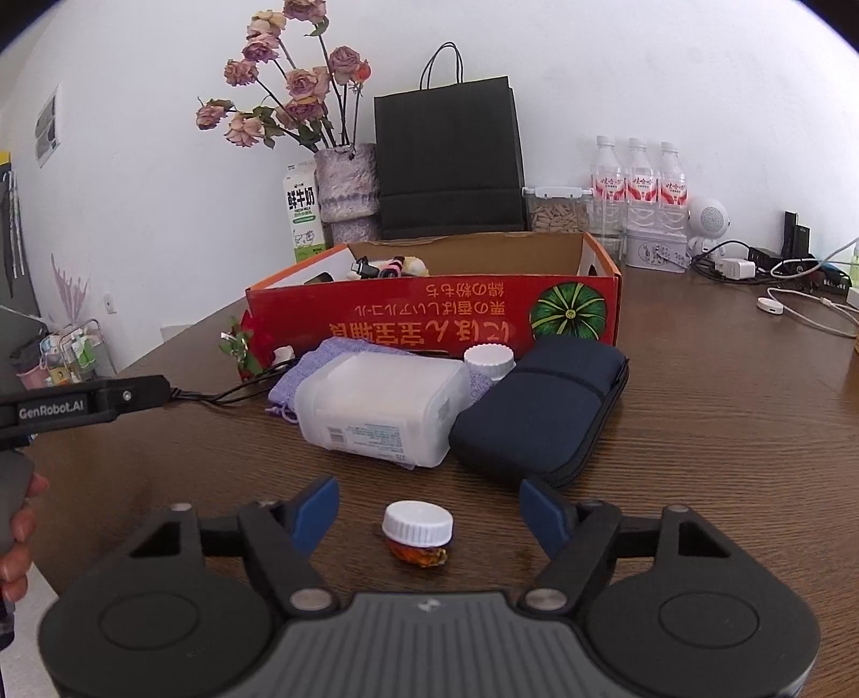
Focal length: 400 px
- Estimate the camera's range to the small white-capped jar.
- 15.5 cm.
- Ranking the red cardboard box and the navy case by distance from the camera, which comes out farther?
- The red cardboard box.
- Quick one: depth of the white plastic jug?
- 20.3 cm.
